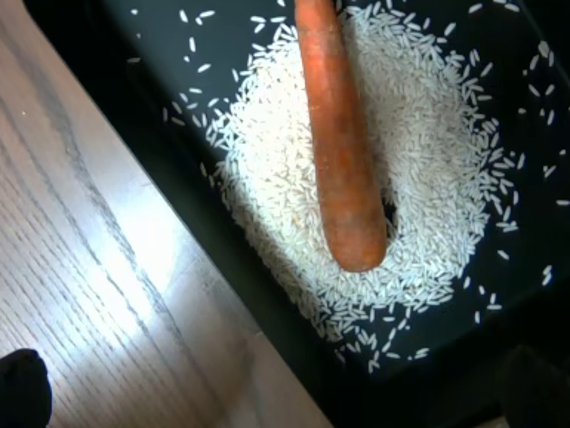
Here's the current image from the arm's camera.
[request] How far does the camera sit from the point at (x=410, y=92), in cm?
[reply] 22.4 cm
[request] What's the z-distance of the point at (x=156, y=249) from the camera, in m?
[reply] 0.252 m
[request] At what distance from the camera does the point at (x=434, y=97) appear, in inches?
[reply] 8.8 in
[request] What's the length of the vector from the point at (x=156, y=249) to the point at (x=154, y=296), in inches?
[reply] 1.1 in
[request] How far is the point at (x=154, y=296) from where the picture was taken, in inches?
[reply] 10.2 in
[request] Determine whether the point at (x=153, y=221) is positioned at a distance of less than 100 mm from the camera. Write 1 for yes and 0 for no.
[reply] 0
